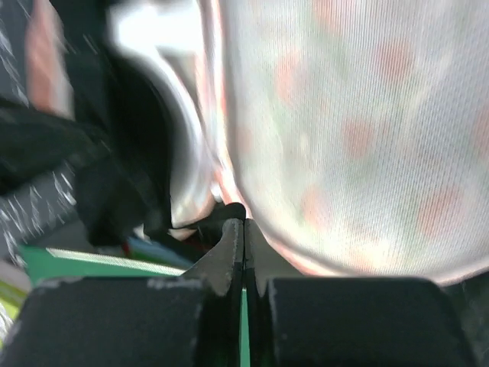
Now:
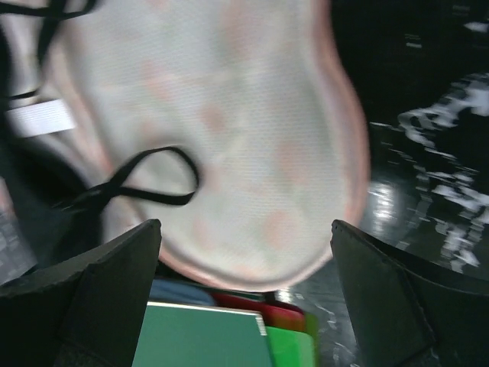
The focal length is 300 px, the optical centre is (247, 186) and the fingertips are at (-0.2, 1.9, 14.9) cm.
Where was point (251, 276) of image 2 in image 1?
[368, 267]
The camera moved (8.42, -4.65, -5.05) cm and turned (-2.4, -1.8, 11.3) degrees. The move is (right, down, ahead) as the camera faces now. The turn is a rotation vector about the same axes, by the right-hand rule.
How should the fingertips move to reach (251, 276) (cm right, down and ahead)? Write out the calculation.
In image 1: (368, 267)
Lens distortion: small
Without the rotation = (368, 267) rotated by (2.4, 1.8, -11.3) degrees = (390, 229)
Disparity in x = 390 − 251 = 139 px
Pixels from centre = 390 − 247 = 143 px
Depth = (focal length × move right − pixels from centre × move ahead) ÷ disparity = (300 × 8.42 − 143 × (-5.05)) ÷ 139 = (2526 − (-722.15)) ÷ 139 = 3248.15 ÷ 139 = 23.4 cm
Right of the camera = (x − centre x) × depth ÷ focal length = (251 − 247) × 23.4 ÷ 300 = 0.3 cm
Down from the camera = (y − centre y) × depth ÷ focal length = (276 − 186) × 23.4 ÷ 300 = 7.0 cm
From the fingertips = (right, down, depth) − fingertips = (0.3, 7.0, 23.4) − (-0.2, 1.9, 14.9) = (0.5, 5.1, 8.5) cm
Between the fingers? no
